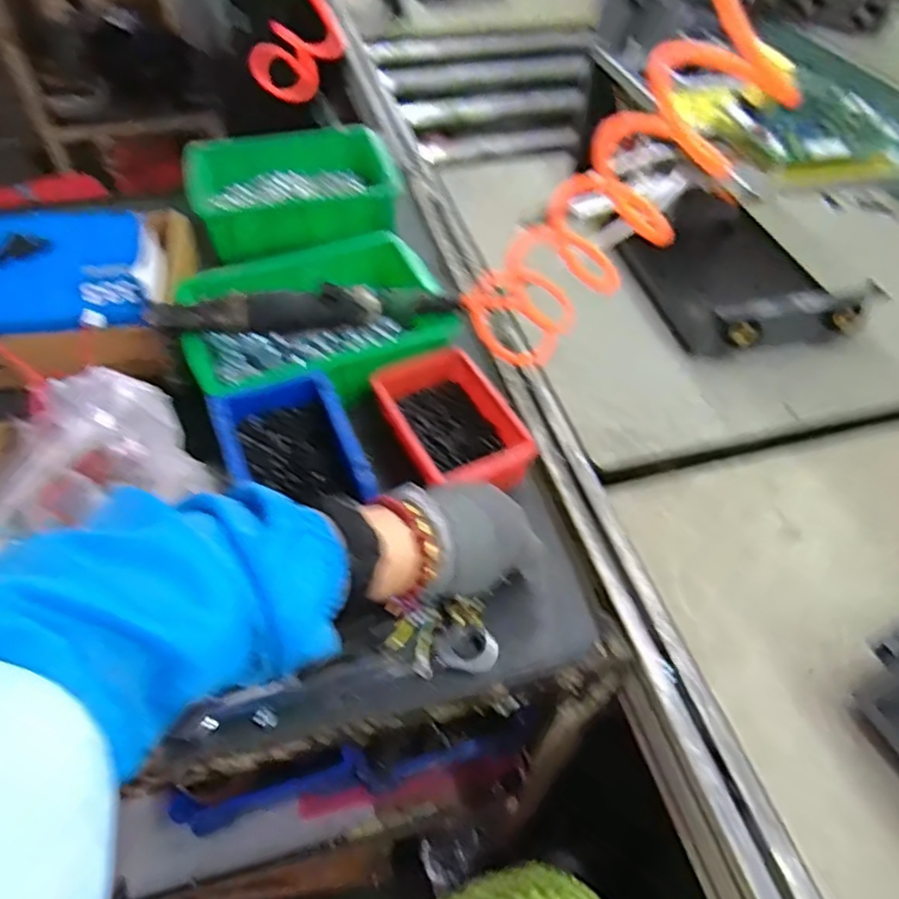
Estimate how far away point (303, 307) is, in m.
0.603
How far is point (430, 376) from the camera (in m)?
0.583
